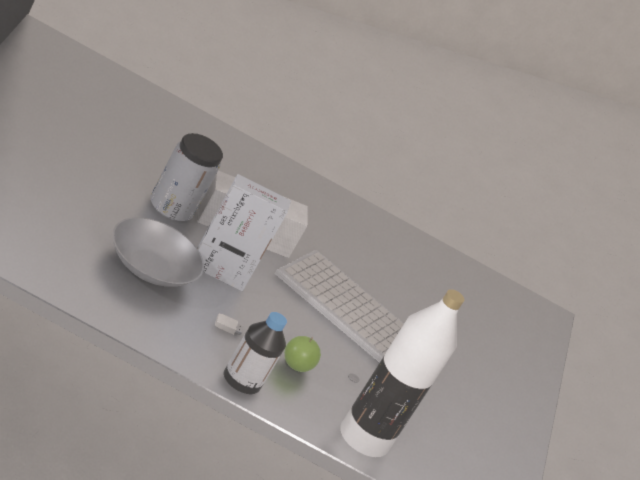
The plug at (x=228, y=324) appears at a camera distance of 3.28 m.
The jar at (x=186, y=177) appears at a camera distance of 3.41 m.
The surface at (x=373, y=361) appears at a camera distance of 3.41 m.
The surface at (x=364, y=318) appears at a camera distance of 3.47 m.
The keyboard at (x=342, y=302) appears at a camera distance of 3.48 m.
